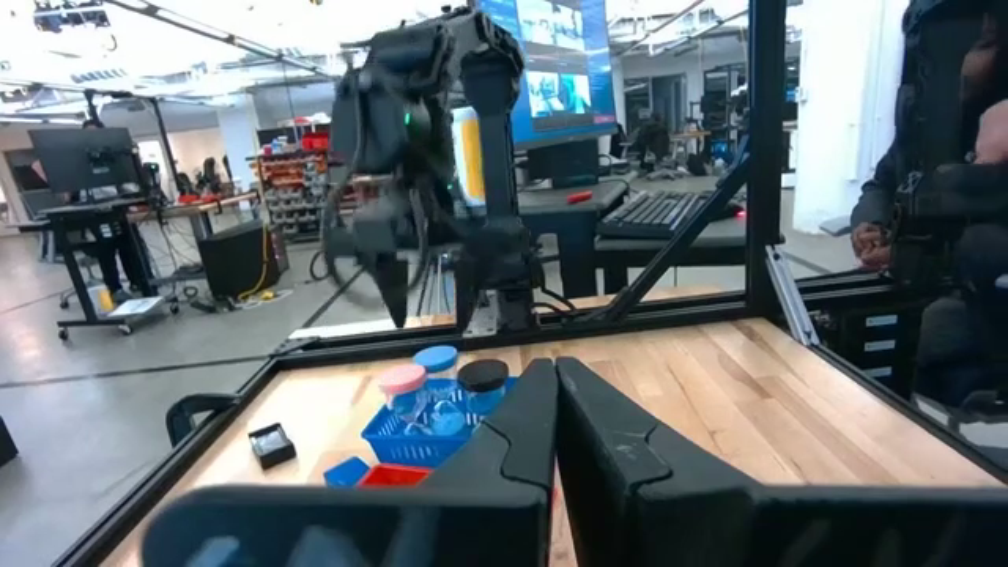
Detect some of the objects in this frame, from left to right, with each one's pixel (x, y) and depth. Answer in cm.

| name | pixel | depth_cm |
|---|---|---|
| black computer monitor | [73, 161] | 328.8 |
| black rolling cart | [100, 169] | 343.6 |
| small black box | [232, 257] | 411.2 |
| small black box | [271, 448] | 53.2 |
| blue plastic basket | [385, 435] | 45.4 |
| clear jar | [407, 397] | 45.4 |
| blue plastic part | [438, 358] | 49.0 |
| clear jar | [440, 363] | 48.3 |
| blue plastic part | [448, 418] | 45.4 |
| clear jar | [482, 383] | 43.2 |
| large monitor | [566, 90] | 123.9 |
| black keyboard | [657, 214] | 108.7 |

